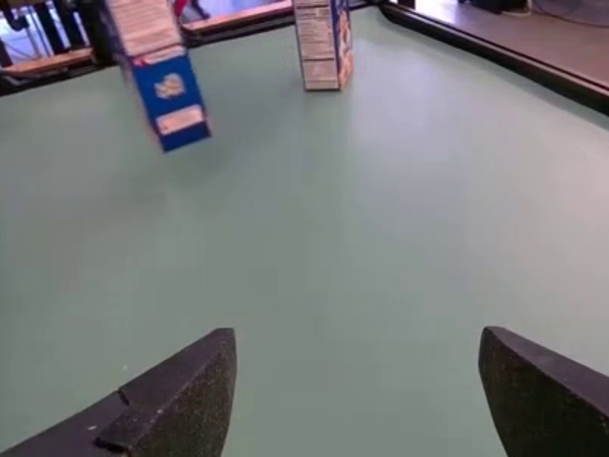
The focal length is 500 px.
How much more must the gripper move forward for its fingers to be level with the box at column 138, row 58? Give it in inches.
About 10.9 inches
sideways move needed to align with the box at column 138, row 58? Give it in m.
Left: 0.138 meters
